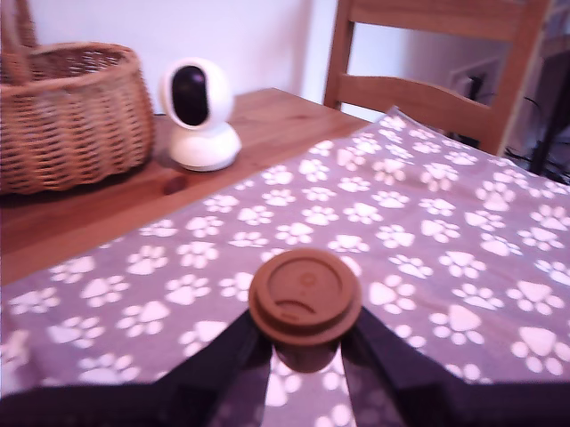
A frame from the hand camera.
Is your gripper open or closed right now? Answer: Closed around an object.
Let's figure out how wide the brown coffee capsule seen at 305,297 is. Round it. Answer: Approximately 3 centimetres
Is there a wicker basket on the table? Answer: Yes, on the left.
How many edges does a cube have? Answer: A cube has twelve edges.
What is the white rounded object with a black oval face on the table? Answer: It looks like a small indoor security camera.
